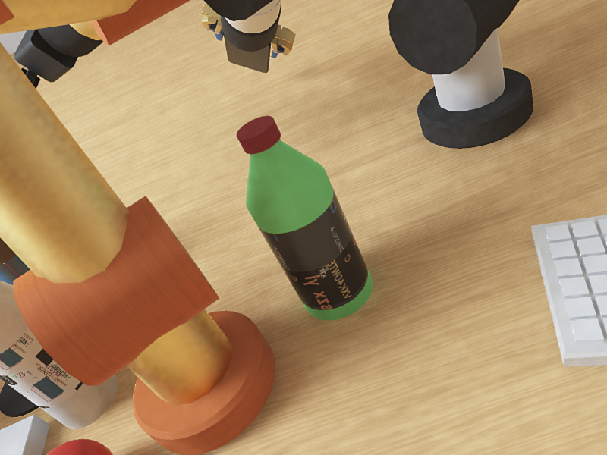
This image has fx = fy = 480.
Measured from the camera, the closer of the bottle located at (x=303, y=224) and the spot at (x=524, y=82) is the bottle located at (x=303, y=224).
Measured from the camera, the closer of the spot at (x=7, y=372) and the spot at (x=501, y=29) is the spot at (x=7, y=372).
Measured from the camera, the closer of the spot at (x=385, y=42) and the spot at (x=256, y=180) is the spot at (x=256, y=180).
